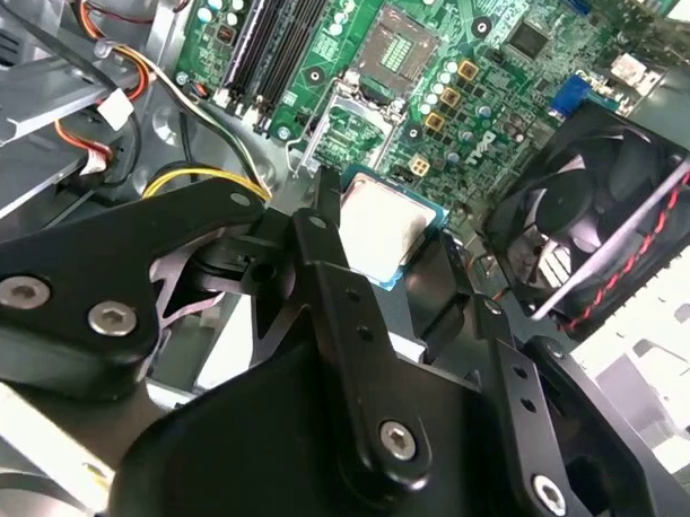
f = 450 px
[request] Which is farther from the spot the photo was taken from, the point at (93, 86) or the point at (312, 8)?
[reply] The point at (312, 8).
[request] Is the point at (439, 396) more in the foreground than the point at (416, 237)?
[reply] Yes.
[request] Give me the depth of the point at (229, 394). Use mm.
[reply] 67 mm.
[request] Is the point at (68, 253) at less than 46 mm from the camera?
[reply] No.
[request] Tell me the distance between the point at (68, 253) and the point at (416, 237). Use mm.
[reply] 108 mm.
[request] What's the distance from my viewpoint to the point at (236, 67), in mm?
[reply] 260 mm.
